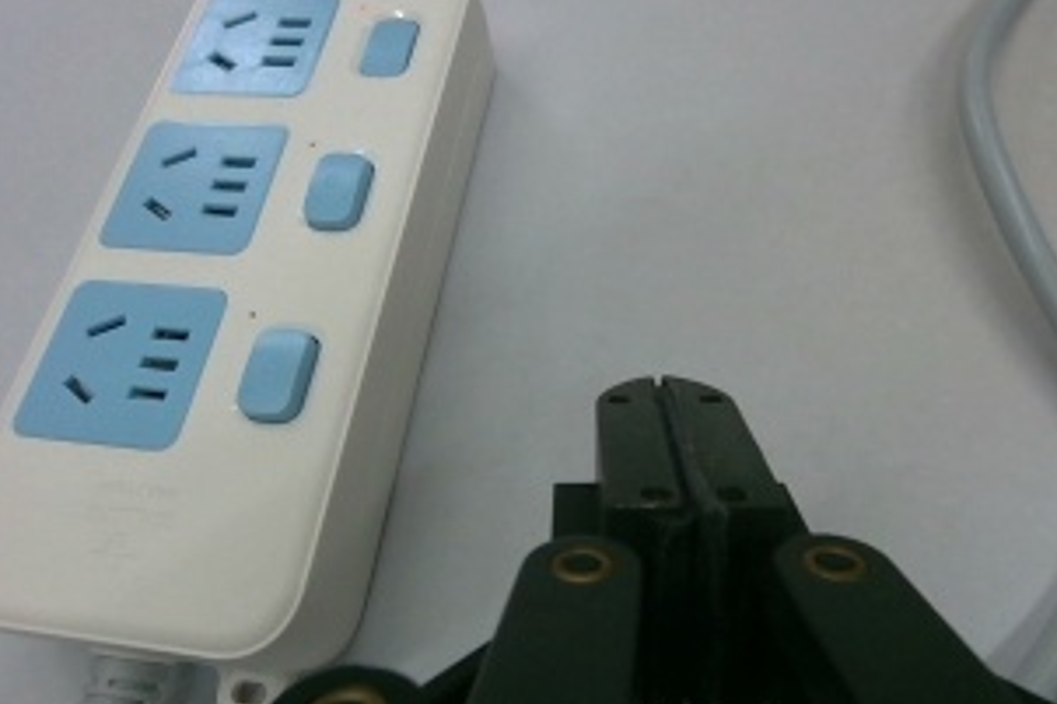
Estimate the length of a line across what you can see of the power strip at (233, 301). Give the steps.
True size ~ 7.4 cm
Edges: (83, 247), (419, 368)
Apparent size = sqrt((419 - 83)**2 + (368 - 247)**2) = 357 px
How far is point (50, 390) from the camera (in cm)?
14.4
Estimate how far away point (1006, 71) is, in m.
0.198
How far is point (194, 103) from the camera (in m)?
0.173
